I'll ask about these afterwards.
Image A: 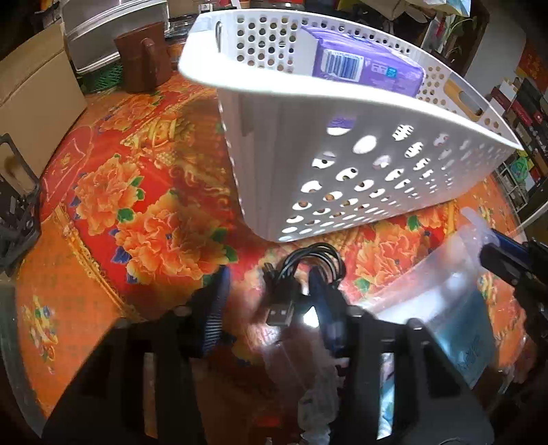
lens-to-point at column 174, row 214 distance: 6.7 inches
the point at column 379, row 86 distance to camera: 6.1 inches
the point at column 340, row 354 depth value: 2.6 inches
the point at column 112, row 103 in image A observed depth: 10.3 inches
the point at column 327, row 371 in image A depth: 4.5 inches
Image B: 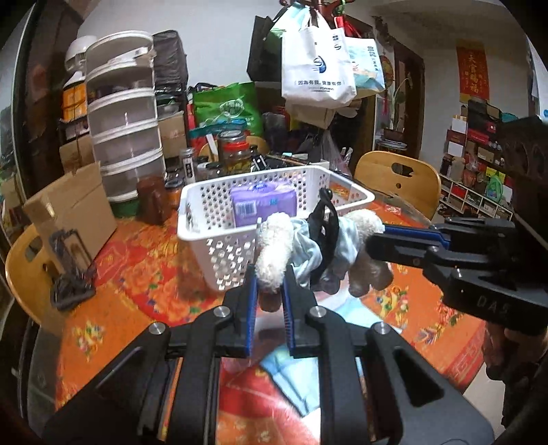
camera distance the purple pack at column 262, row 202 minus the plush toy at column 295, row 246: 11.4 inches
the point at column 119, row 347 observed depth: 8.8 inches
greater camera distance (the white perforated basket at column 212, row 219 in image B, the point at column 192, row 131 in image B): The point at column 192, row 131 in image B
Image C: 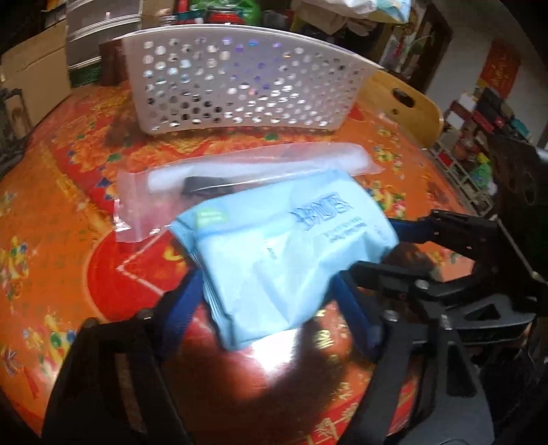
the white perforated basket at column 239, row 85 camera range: 7.5 inches
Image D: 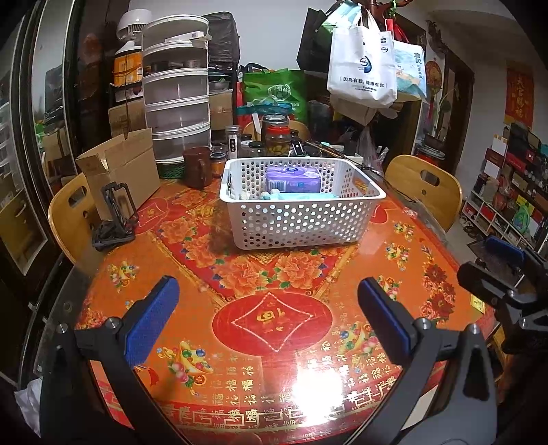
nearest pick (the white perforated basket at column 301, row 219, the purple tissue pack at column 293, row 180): The white perforated basket
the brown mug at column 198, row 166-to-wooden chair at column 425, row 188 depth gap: 6.1 inches
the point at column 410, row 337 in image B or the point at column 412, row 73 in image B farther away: The point at column 412, row 73 in image B
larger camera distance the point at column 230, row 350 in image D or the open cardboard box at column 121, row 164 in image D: The open cardboard box at column 121, row 164 in image D
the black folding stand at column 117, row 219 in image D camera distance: 15.6 inches
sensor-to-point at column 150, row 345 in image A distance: 2.5 inches
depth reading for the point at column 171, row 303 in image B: 12.6 inches
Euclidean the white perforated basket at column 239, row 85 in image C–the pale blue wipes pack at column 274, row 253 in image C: 6.9 inches
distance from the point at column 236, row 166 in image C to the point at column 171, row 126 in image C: 4.0 inches
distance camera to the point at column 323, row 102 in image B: 31.1 inches
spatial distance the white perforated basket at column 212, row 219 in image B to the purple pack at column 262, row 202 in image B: 5.8 inches
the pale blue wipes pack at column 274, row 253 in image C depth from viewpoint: 4.9 inches
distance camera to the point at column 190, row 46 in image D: 18.1 inches
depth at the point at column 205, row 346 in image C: 4.4 inches
